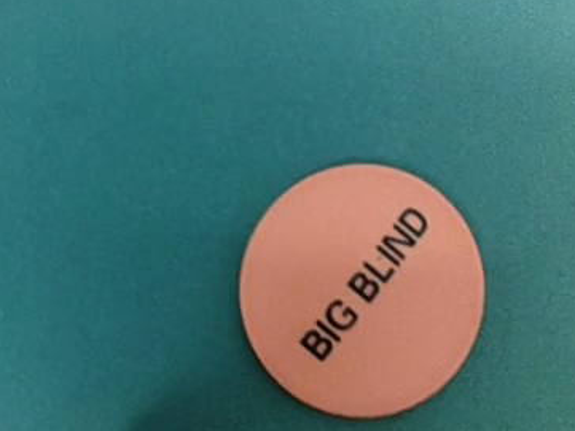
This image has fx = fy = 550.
**Is the spot at <128, 78> in excess of 200mm from the lens? Yes or no?**
No

**How far back is the spot at <250, 48> relative to the spot at <8, 412>, as seen by the camera? Give it in millimetres.**
Around 21mm, I think.

**Need depth of the spot at <31, 337> from the camera. Give it in millimetres.**
That's 99mm.

**Camera distance of the spot at <64, 366>? Give it in millimetres.**
Approximately 99mm.

**what is distance of the spot at <340, 64> to the camera
Give it in millimetres.**
117mm from the camera.

**Report the depth value at the spot at <39, 393>. Give it in millimetres.**
Somewhere near 97mm.

**How far is the spot at <64, 366> from the spot at <31, 337>? Give it in millimetres.**
~9mm

**How far do you reckon the spot at <250, 48> is from the spot at <8, 412>? Give it in millimetres.**
Looks like 93mm.

